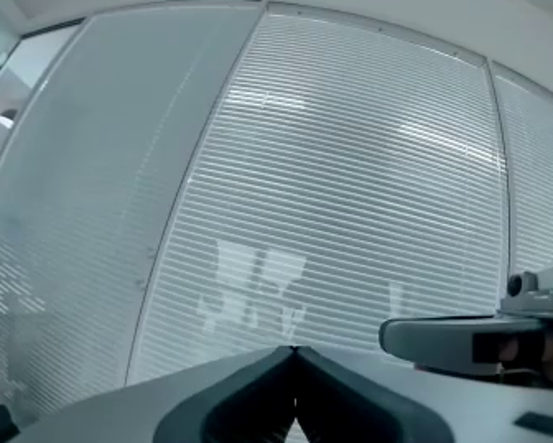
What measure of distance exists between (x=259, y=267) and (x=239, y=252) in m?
0.071

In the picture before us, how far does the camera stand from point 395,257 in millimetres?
668

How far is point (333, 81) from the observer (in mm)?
847

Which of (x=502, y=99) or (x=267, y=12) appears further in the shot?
(x=267, y=12)

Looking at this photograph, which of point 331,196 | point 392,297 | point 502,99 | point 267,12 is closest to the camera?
point 392,297

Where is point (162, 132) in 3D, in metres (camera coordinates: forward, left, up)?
(0.825, 0.411, 0.320)

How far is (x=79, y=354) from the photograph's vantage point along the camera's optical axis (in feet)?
2.091

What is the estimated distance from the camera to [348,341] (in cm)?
61.4

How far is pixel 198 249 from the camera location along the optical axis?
0.708 metres

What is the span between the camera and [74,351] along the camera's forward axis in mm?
641

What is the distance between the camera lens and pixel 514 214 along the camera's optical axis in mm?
669

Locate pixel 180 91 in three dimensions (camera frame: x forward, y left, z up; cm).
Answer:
(87.2, 37.5, 50.5)

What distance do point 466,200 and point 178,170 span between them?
0.962 m

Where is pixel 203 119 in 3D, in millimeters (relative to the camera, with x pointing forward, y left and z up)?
(826, 259, 360)

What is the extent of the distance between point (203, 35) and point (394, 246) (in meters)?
1.175

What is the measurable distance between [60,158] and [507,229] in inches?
68.19

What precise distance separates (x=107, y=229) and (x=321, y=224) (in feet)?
2.275

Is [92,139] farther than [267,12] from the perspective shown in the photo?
No

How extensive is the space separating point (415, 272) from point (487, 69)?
1.075m

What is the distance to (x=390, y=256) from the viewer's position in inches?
26.39

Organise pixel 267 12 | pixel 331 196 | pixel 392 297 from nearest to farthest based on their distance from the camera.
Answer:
pixel 392 297 → pixel 331 196 → pixel 267 12

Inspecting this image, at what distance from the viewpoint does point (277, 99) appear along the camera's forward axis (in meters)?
0.833

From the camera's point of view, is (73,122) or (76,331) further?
(73,122)
